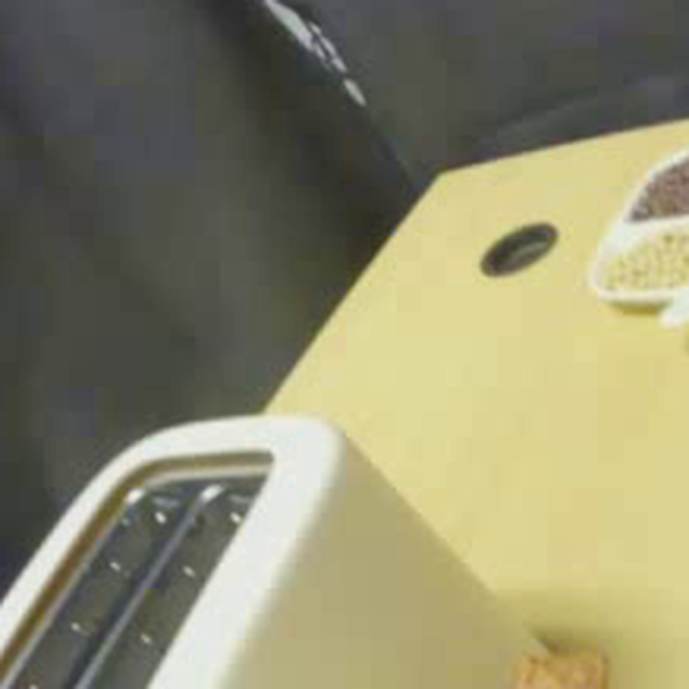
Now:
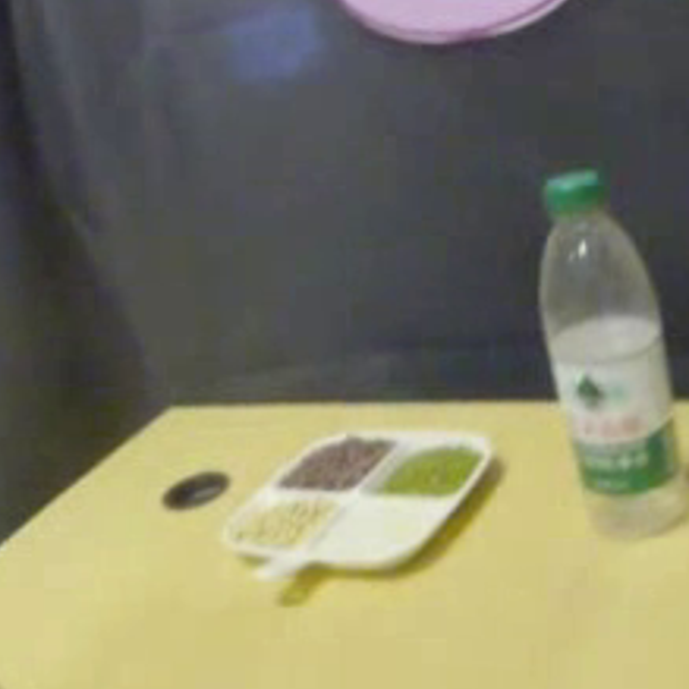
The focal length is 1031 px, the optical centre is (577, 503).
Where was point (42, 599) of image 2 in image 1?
[378, 414]
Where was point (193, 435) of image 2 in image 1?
[486, 194]
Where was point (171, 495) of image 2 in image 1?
[489, 261]
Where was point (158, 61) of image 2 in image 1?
out of view
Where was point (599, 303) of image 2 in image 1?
out of view
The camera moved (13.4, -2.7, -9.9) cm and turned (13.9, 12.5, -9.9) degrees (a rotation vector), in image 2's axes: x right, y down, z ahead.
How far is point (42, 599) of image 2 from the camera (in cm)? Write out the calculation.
Match in image 1: (378, 414)
Lens distortion: too large to triangulate
Depth by eye ≈ 65.1 cm
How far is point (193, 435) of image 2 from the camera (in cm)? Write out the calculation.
Match in image 1: (486, 194)
Lens distortion: too large to triangulate
Depth by eye ≈ 86.8 cm
